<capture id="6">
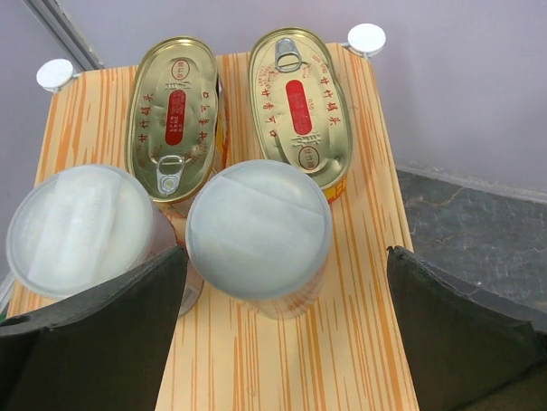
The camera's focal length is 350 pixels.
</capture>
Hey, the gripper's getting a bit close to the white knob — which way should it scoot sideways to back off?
Left
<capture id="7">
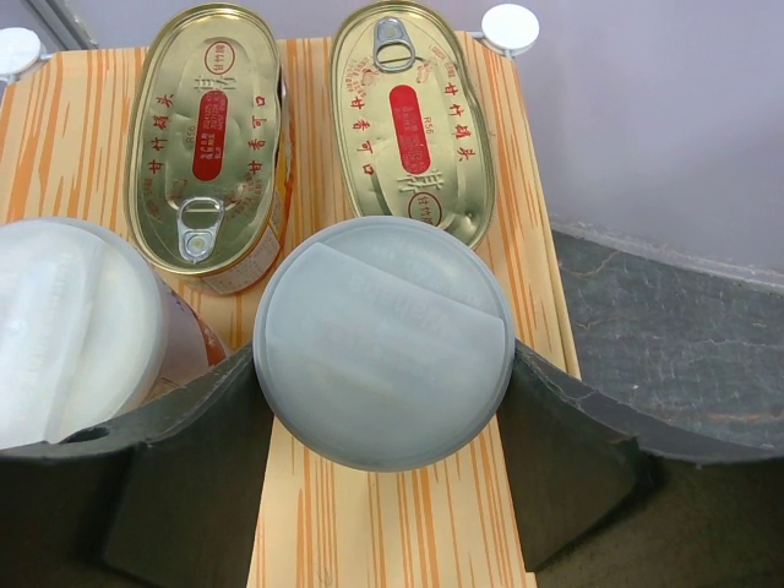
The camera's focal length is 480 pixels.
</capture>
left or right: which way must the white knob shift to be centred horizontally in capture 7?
Right
